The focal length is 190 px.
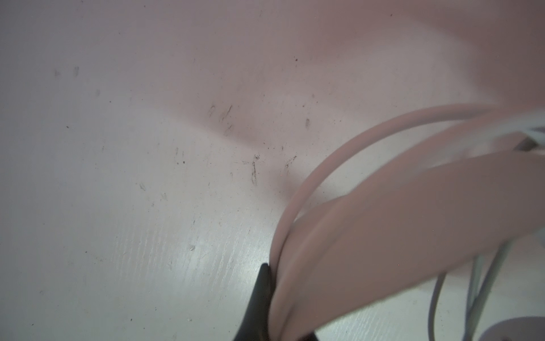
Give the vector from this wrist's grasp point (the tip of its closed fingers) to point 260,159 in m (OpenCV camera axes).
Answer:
(-0.009, -0.056, 0.051)

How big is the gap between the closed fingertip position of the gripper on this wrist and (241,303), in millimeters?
98

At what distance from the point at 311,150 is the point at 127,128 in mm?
137

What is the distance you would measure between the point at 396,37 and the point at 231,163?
14.3cm

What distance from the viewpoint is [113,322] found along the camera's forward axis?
168mm

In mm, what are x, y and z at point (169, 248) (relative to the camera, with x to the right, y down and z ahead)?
(-85, 62, 156)

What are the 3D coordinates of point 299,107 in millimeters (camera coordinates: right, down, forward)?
(19, -41, 139)

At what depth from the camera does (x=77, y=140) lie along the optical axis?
141mm

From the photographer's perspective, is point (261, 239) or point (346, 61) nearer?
point (346, 61)

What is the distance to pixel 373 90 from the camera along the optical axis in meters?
0.137

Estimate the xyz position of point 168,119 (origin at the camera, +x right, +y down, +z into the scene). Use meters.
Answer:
(-0.077, -0.032, 0.139)

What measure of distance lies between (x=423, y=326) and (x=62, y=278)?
31.7 centimetres

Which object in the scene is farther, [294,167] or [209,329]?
[209,329]

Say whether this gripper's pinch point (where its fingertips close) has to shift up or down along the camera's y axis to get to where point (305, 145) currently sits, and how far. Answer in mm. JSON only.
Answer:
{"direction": "up", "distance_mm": 66}

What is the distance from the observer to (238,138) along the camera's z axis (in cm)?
14.2

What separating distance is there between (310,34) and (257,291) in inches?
5.71

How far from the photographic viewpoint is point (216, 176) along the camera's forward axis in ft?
0.480

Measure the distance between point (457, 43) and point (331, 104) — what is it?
0.095m

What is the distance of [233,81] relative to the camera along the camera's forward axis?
5.32 inches

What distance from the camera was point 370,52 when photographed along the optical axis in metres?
0.133

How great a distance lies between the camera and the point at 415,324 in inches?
6.80

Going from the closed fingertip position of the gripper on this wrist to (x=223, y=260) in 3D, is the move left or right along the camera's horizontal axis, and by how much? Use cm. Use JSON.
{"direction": "left", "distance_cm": 4.1}

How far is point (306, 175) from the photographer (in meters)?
0.147

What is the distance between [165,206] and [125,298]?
8.9 cm

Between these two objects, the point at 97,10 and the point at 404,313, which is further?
the point at 404,313
